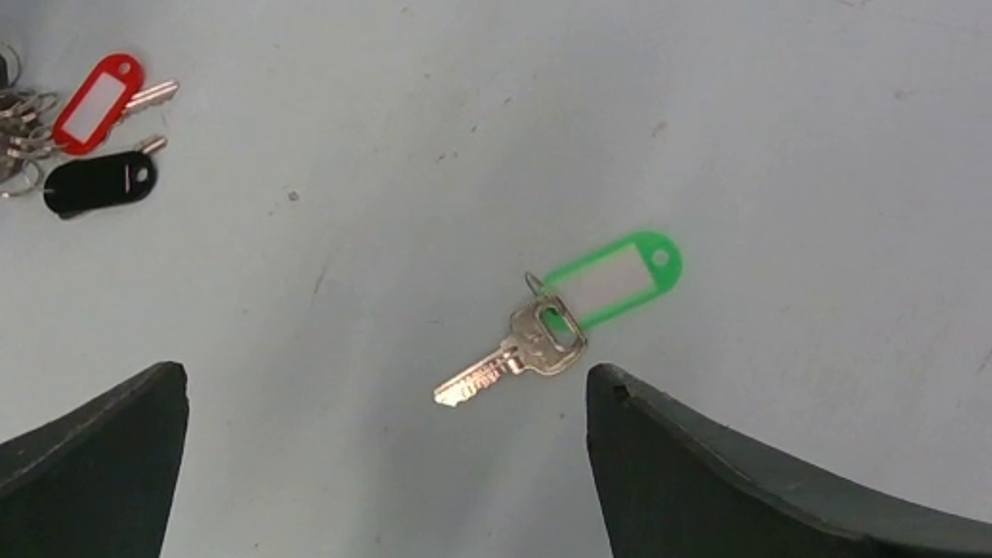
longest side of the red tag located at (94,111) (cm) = 4.8
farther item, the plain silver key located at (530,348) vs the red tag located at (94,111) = red tag
